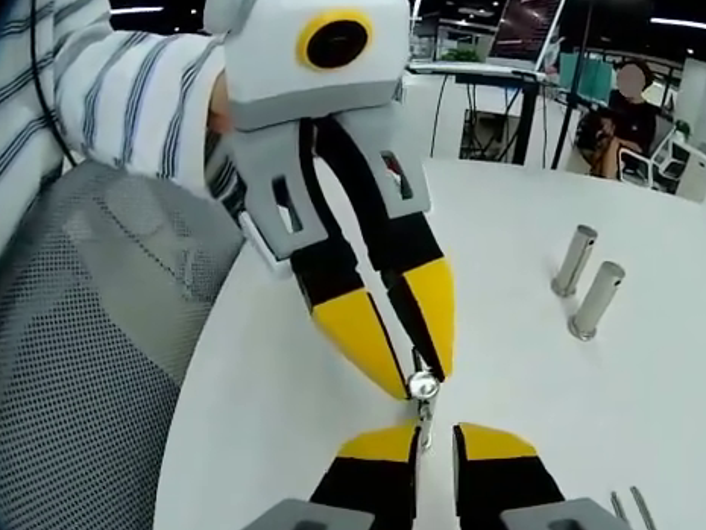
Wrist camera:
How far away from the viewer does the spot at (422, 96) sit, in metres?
1.74 m
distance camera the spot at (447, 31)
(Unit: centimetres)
387 cm
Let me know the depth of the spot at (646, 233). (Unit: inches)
13 in
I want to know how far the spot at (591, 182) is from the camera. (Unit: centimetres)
47 cm
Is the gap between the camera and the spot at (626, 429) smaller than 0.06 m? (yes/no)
no
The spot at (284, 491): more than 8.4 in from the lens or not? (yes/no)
no
